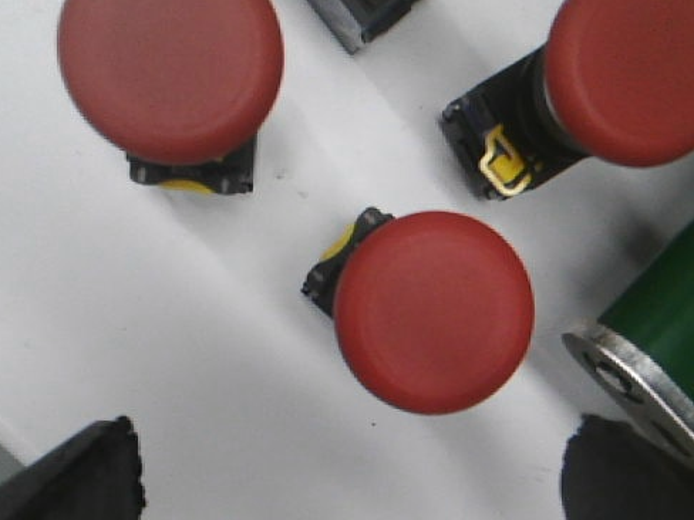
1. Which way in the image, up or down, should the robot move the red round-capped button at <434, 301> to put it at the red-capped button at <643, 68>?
up
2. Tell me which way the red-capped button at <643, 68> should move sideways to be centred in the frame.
left
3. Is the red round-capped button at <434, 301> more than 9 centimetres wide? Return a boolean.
false
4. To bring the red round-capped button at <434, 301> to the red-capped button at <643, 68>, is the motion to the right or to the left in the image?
right
